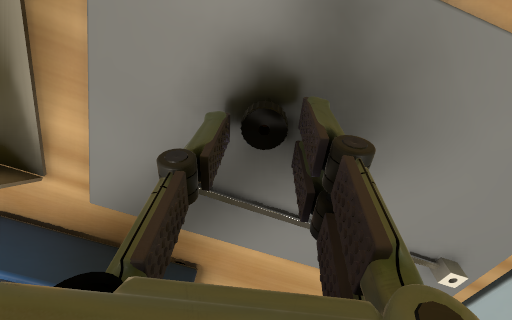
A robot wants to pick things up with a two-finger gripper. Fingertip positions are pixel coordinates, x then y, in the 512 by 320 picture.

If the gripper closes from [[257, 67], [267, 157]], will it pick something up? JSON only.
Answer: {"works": true}

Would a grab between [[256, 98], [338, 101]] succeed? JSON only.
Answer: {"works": false, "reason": "finger_hits_object"}

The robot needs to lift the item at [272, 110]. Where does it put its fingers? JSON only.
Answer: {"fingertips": [[227, 114], [305, 120]]}

